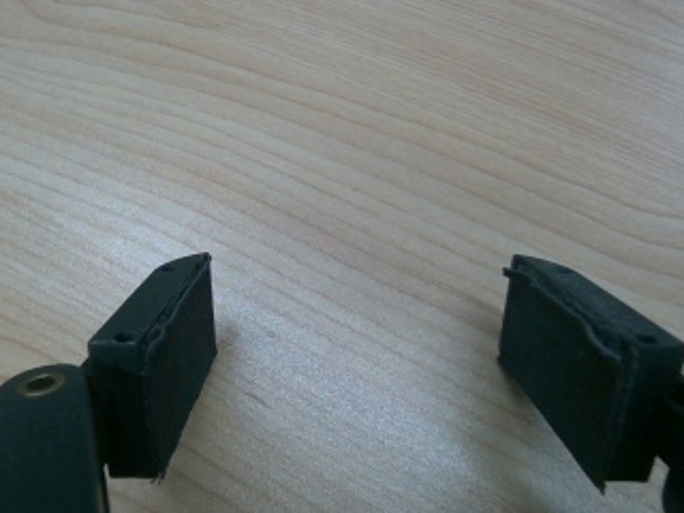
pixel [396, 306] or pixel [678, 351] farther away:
Pixel [396, 306]
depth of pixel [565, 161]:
136mm
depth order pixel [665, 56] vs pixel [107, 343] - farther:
Pixel [665, 56]
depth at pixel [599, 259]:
120mm
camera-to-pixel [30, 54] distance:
151mm
